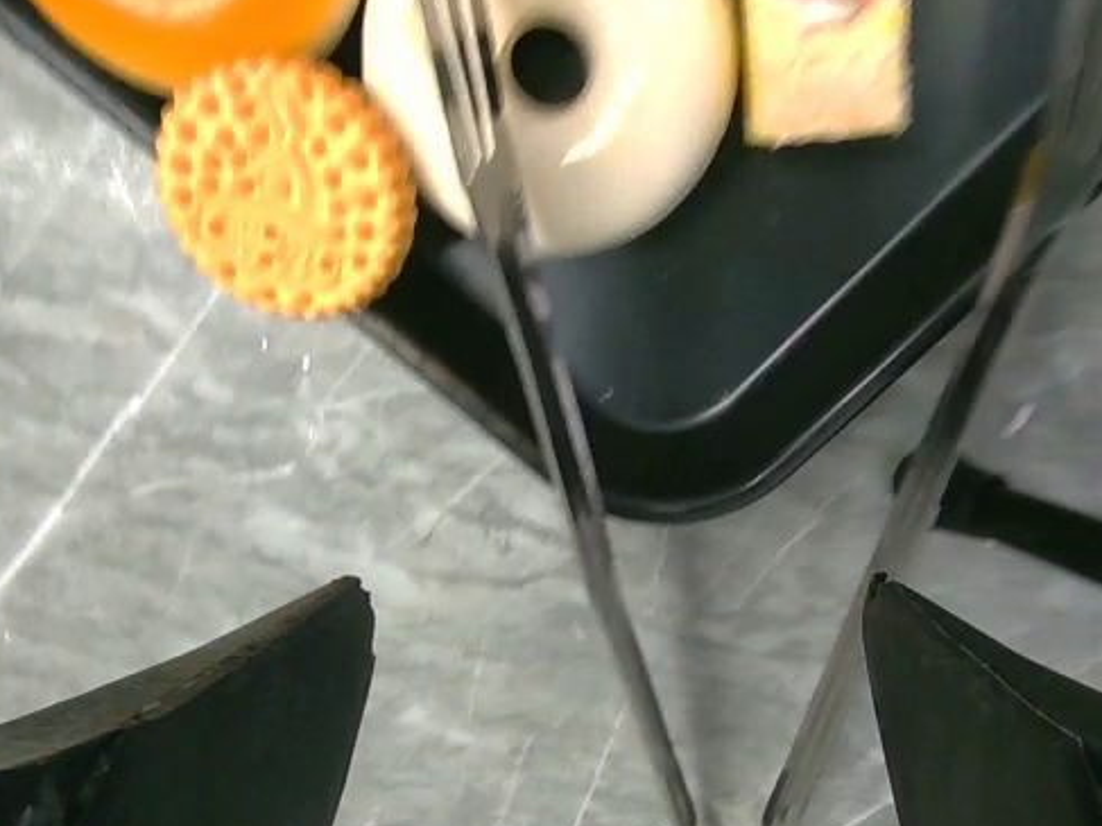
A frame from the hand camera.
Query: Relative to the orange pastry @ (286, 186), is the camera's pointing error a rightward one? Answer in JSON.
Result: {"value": "yes"}
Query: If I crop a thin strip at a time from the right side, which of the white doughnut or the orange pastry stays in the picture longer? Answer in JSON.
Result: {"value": "the orange pastry"}
